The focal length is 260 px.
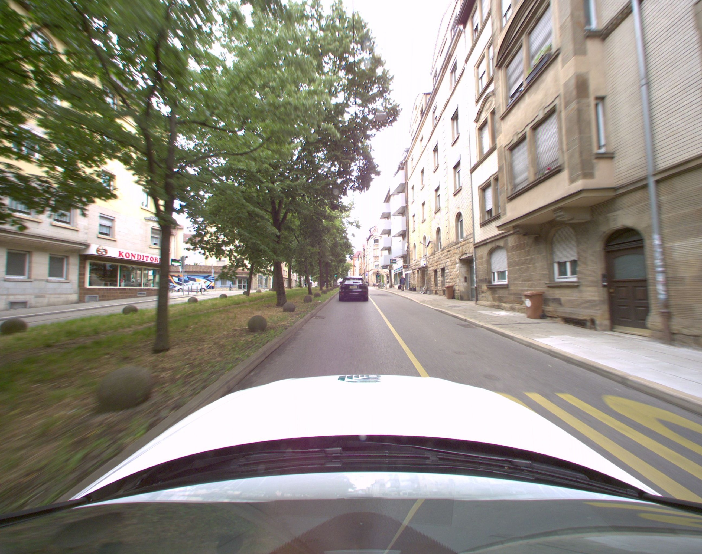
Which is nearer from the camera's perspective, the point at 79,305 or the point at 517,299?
the point at 517,299

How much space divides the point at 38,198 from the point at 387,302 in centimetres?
1435

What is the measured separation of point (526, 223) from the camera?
912 cm

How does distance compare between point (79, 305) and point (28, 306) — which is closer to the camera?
point (28, 306)

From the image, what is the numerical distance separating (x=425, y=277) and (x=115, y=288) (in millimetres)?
25274

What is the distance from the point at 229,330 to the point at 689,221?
1027cm

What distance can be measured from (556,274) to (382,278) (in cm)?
6329

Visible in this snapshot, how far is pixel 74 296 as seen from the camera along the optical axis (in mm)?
17079

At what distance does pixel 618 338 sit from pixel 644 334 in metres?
0.56

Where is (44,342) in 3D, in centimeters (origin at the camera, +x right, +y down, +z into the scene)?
(-692, 146, 584)

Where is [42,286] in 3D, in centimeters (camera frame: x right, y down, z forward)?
(-1844, 66, 1544)

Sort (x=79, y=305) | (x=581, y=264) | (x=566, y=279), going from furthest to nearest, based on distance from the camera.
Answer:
(x=79, y=305) → (x=566, y=279) → (x=581, y=264)

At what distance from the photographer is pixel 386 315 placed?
10561 mm

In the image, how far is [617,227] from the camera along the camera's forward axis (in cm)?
645

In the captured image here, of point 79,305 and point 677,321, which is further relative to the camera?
point 79,305

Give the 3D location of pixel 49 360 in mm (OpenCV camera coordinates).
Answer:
(-5423, 1483, 4657)

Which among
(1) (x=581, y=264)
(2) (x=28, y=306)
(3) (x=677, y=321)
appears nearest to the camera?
(3) (x=677, y=321)

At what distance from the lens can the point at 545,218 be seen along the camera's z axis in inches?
339

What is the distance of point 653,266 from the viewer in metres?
5.59

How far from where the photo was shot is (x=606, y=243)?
7077mm

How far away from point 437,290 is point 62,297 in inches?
996

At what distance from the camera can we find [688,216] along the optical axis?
200 inches

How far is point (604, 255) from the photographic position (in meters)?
7.01
